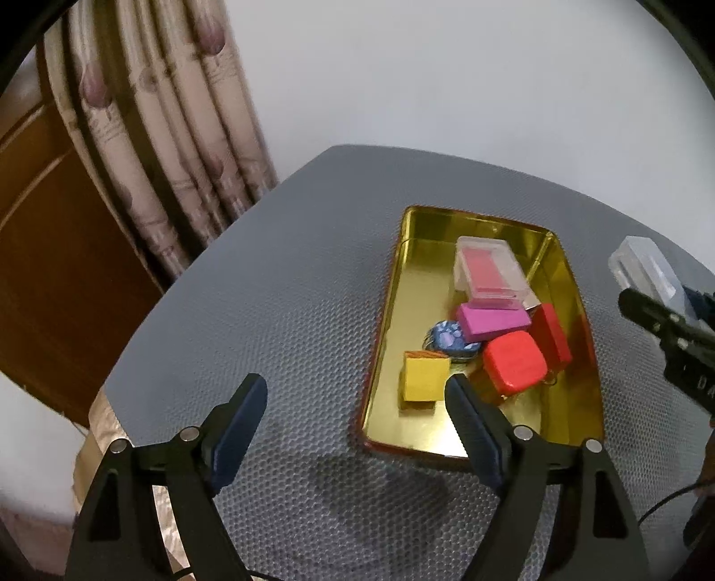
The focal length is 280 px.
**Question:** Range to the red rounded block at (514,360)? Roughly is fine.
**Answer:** Somewhere near 18 centimeters.

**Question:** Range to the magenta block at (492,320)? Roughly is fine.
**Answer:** Somewhere near 21 centimeters.

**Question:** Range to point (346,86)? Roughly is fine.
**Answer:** Somewhere near 46 centimeters.

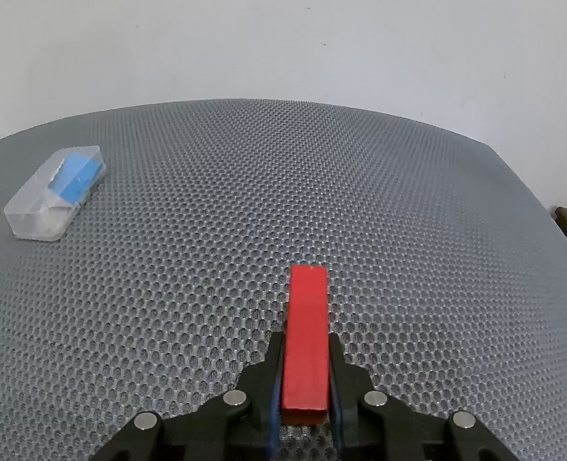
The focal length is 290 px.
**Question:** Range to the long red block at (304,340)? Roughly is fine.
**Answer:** Somewhere near 10 centimeters.

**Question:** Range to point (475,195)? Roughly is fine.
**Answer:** Somewhere near 27 centimeters.

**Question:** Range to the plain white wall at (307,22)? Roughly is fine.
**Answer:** Somewhere near 32 centimeters.

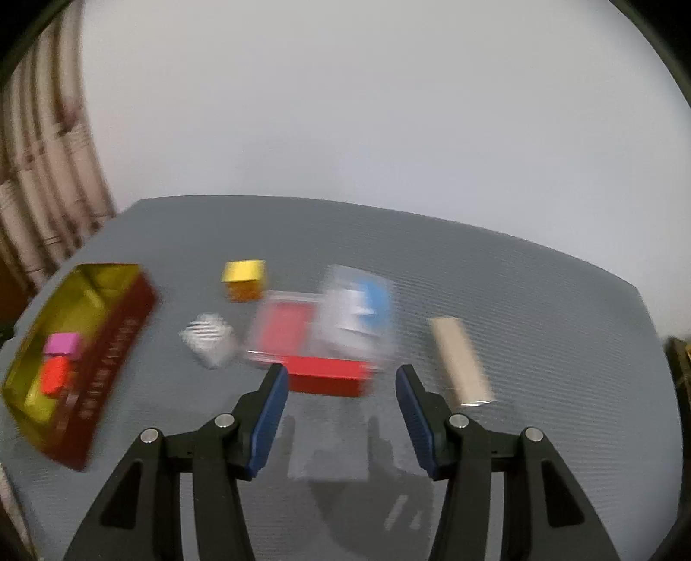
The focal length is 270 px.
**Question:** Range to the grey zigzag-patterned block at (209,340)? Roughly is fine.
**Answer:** Somewhere near 20 centimeters.

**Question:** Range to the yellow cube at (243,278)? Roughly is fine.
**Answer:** Somewhere near 25 centimeters.

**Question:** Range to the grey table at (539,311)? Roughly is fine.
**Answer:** Somewhere near 25 centimeters.

